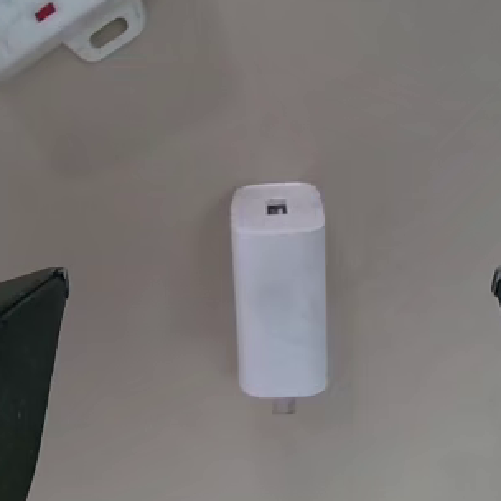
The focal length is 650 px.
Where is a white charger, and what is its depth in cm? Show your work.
Position in the image: (276, 218)
Endpoints: (236, 299), (325, 297)
Size in pixels = sqrt((325 - 236)**2 + (299 - 297)**2) = 89 px
True size ~ 2.1 cm
Depth = focal length * true size / size in pixels = 650 * 2.1 / 89 = 15.3 cm
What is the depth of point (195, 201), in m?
0.178
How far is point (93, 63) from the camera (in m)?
0.161
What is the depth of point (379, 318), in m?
0.188
